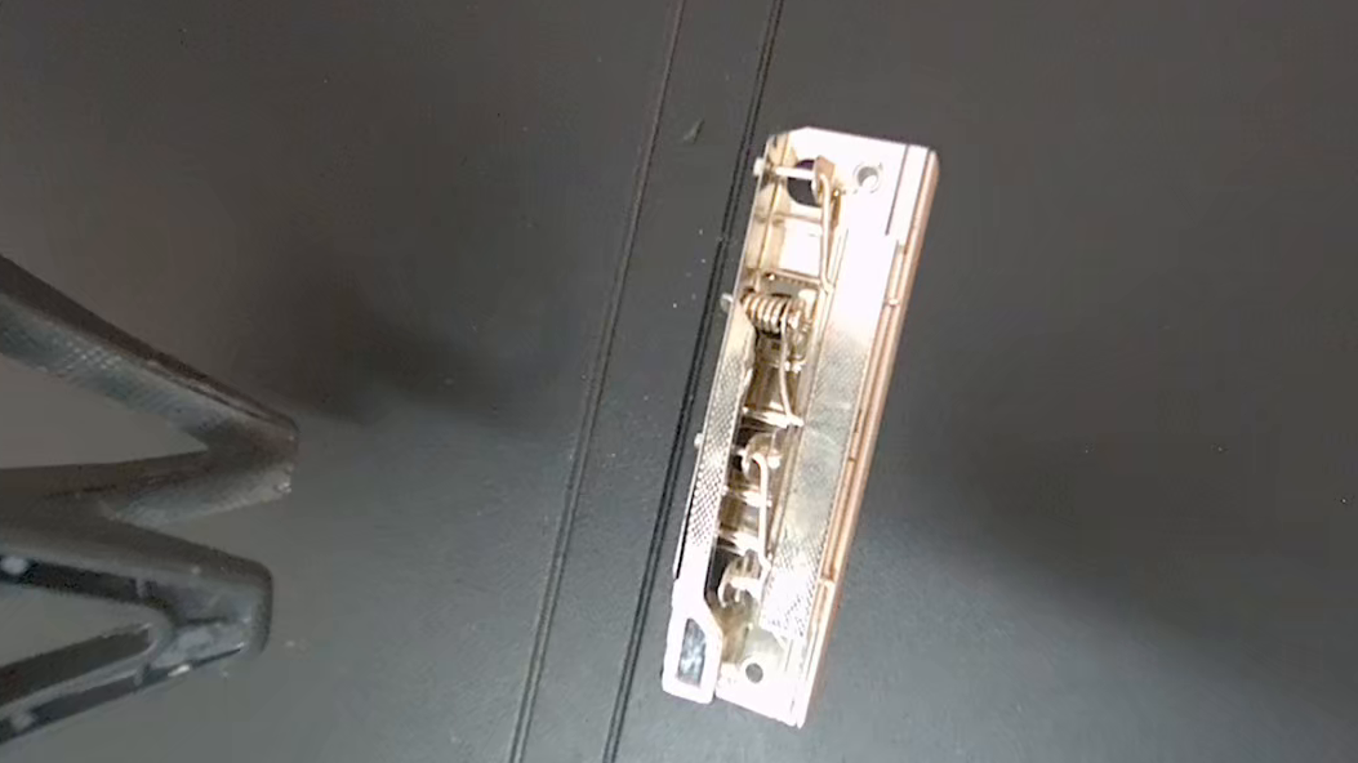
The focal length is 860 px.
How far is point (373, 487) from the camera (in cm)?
18.8
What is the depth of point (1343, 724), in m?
0.135
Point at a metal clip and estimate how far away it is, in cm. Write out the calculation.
Location: (842, 191)
Endpoints: (723, 698), (854, 135)
Span in the image = √((854 − 723)² + (698 − 135)²) = 578 px
Real span ≈ 10.1 cm
Depth = focal length × real span / span in the image = 860 × 10.1 / 578 = 15.0 cm
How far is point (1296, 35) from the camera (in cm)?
13.9
